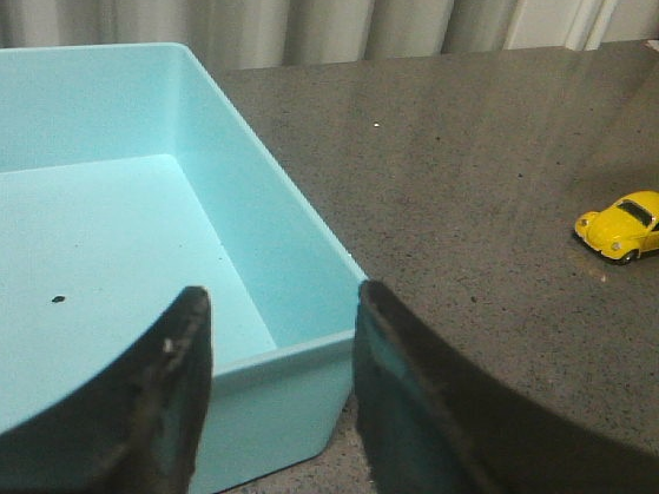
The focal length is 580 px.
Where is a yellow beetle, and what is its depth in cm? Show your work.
Position in the image: (620, 231)
Endpoints: (613, 205), (636, 258)
Apparent span = √((636 - 613)² + (258 - 205)²) = 58 px
Real span ≈ 4.6 cm
Depth = focal length × real span / apparent span = 580 × 4.6 / 58 = 46.0 cm
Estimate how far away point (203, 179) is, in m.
0.436
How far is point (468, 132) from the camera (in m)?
0.646
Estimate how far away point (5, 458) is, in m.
0.056
